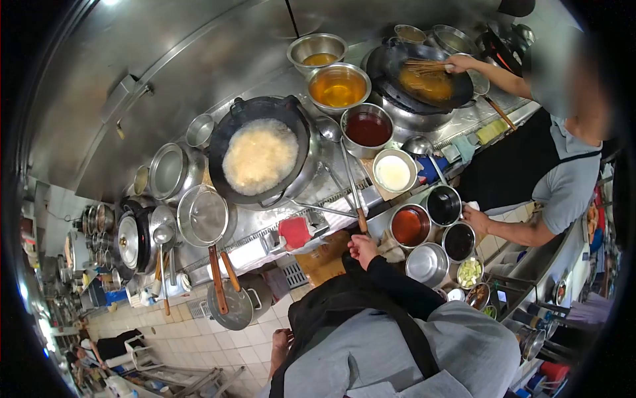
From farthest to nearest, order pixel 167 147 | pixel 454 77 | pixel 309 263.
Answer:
pixel 309 263, pixel 167 147, pixel 454 77

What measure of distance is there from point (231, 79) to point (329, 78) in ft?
2.15

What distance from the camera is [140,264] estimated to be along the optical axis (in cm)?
81.3

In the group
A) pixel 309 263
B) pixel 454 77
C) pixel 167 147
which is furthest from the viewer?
pixel 309 263

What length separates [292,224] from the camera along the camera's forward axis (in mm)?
780

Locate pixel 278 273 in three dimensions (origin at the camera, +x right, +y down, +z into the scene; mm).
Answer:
(-310, 572, 1476)

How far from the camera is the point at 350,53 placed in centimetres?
100.2

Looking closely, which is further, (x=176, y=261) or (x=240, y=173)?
(x=176, y=261)

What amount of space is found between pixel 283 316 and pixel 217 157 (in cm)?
132.5

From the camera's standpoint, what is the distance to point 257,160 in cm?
78.8

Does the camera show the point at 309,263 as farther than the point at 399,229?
Yes

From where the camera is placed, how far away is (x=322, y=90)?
0.79m

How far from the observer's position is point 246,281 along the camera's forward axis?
0.95m

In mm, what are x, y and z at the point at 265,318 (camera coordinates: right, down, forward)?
(-436, 989, 1446)

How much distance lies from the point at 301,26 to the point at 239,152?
2.383 ft

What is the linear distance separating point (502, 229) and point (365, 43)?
1329mm

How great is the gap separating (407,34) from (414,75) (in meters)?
0.39

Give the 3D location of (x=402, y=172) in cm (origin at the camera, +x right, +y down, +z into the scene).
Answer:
(31.9, -9.9, 72.4)

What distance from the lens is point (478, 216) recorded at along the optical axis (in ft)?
2.04

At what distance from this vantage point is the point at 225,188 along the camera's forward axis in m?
0.75

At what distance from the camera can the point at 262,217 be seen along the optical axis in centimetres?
86.8

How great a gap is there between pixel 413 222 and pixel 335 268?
0.85 meters

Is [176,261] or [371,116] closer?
[371,116]
